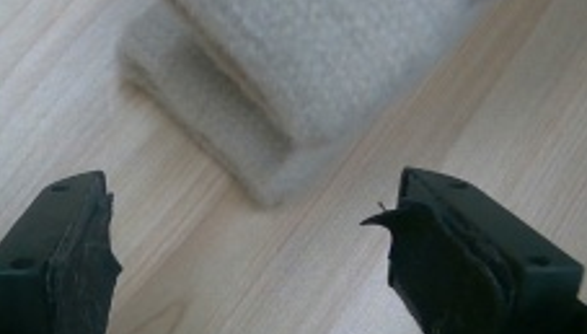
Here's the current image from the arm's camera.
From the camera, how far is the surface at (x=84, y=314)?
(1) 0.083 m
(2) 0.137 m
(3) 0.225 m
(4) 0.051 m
1

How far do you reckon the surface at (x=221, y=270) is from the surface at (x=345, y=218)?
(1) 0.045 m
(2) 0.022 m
1

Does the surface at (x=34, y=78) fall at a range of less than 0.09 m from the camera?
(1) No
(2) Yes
1

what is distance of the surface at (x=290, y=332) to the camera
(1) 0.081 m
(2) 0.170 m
2

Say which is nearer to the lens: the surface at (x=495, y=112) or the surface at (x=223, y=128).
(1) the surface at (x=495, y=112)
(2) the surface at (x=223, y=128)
2

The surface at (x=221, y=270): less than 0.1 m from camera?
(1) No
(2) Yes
1

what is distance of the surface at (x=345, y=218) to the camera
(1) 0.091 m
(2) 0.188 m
2

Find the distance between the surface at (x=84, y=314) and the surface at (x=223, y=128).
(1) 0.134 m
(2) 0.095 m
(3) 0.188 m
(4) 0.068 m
2

